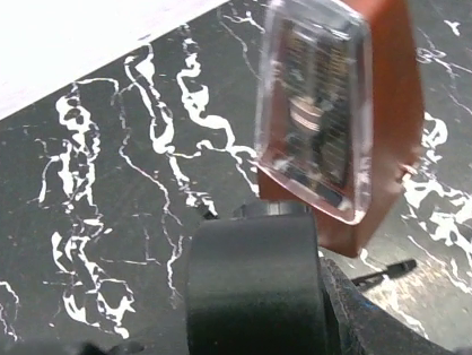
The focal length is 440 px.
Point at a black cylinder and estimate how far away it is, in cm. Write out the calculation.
Position in the image: (255, 297)
Endpoints: (187, 305), (323, 296)
Span in the image = √((323 - 187)² + (305 - 296)²) = 136 px
Physical span ≈ 2.9 cm
Depth = focal length · physical span / span in the image = 440 · 2.9 / 136 = 9.4 cm
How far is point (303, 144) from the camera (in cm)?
23.8
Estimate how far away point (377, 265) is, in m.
0.325
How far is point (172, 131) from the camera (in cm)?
37.5
